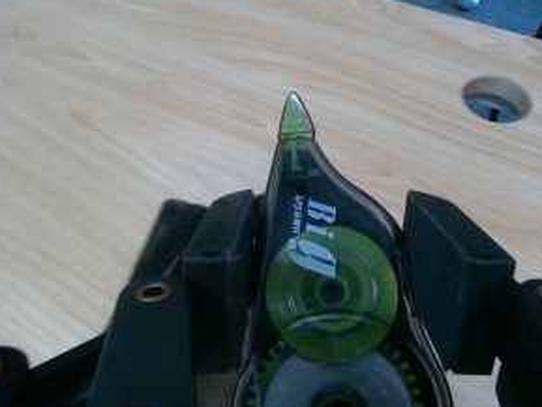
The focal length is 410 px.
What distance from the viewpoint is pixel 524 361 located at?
62 millimetres

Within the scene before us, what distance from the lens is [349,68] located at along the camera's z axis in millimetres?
328

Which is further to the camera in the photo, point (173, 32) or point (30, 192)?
point (173, 32)

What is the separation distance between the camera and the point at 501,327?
71 millimetres

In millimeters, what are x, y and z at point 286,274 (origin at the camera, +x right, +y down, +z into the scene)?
(3, 14, 80)

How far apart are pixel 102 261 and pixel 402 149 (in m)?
0.210

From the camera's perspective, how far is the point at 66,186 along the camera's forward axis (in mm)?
288

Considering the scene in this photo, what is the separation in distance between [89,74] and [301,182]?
32.4 cm

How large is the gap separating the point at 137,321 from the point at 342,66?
0.308 metres

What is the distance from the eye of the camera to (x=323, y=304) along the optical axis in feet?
0.250

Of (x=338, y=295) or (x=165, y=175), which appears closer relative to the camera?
(x=338, y=295)

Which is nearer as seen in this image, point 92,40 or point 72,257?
point 72,257

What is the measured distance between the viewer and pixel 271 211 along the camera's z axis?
88mm

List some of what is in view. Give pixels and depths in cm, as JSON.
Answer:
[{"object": "correction tape dispenser", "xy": [327, 299], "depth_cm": 7.7}]

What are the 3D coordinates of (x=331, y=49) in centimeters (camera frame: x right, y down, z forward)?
(5.1, -13.0, 34.2)

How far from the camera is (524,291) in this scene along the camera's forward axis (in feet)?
0.216

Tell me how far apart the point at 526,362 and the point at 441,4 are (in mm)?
1746

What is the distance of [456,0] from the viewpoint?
1.493 meters
